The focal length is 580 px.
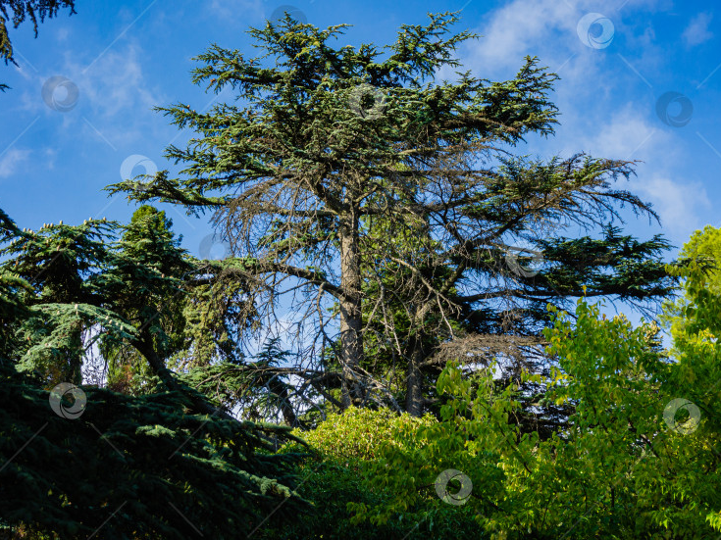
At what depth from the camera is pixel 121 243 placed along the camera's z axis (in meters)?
12.1

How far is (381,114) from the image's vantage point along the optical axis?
40.7ft

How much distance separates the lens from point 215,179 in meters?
15.4

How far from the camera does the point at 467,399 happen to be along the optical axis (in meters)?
5.63

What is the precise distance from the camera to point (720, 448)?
18.0 feet

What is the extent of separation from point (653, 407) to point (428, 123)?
11.1 metres

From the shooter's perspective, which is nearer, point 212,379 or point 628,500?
point 628,500

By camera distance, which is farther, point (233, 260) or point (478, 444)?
point (233, 260)

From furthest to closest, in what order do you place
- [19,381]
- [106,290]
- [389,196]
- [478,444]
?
1. [389,196]
2. [106,290]
3. [478,444]
4. [19,381]

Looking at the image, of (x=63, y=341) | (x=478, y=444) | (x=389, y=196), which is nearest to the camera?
(x=478, y=444)

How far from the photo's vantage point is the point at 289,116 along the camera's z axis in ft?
42.3

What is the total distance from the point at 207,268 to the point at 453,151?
6.67 metres

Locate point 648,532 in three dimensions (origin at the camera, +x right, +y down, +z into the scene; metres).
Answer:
(2.90, 2.65, 5.90)

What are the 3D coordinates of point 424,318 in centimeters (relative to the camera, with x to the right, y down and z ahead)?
(176, 133, 1612)

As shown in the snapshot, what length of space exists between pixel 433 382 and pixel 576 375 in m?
13.3

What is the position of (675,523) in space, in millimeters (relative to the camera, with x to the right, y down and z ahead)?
(2788, 2250, 5198)

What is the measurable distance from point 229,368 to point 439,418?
6.64 m

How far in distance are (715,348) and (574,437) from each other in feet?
5.50

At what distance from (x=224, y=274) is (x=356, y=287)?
11.6 feet

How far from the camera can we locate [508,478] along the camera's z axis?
6874 mm

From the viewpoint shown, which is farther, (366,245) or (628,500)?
(366,245)

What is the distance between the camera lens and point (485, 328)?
18.5 m

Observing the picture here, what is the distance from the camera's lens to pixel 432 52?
15.5 m
